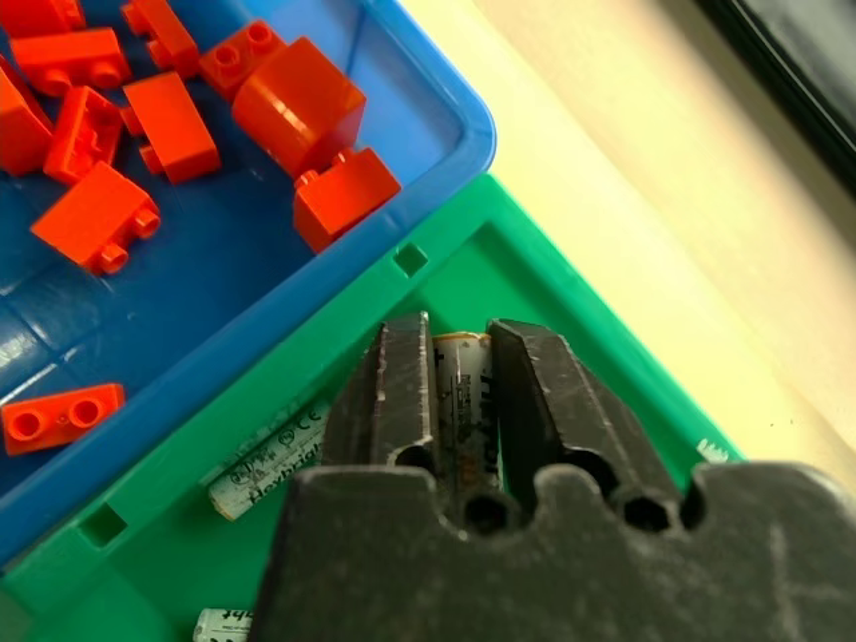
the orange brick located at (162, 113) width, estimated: 0.02 m
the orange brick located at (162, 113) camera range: 0.17 m
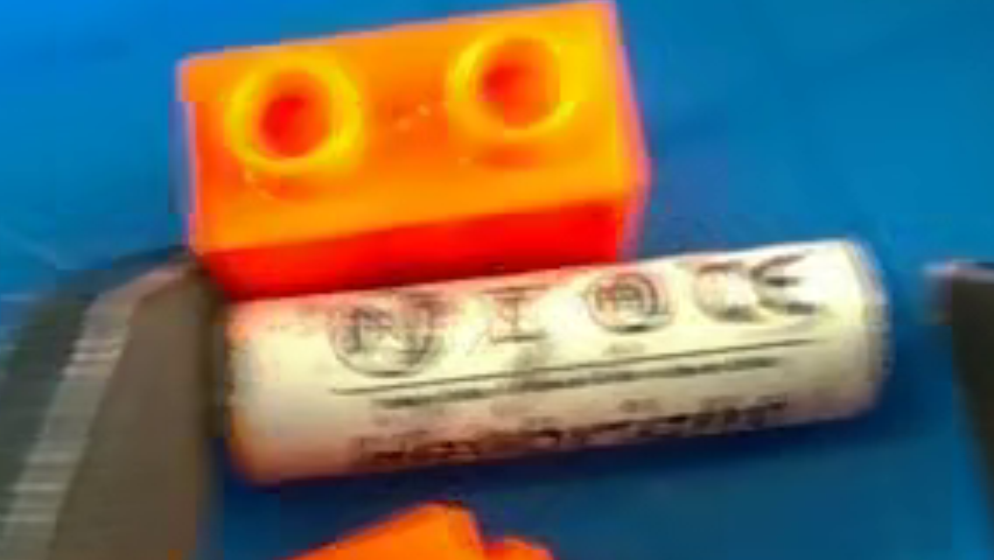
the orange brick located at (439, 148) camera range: 0.10 m
